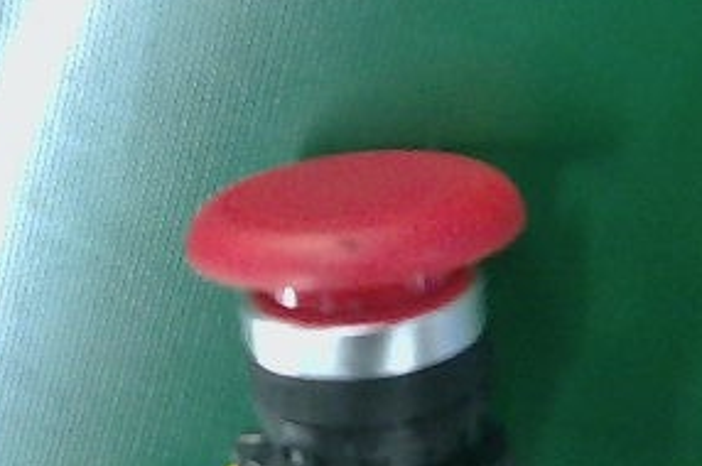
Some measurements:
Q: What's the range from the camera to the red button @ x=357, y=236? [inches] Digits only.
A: 4.8
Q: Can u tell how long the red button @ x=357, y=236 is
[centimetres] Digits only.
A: 3.8
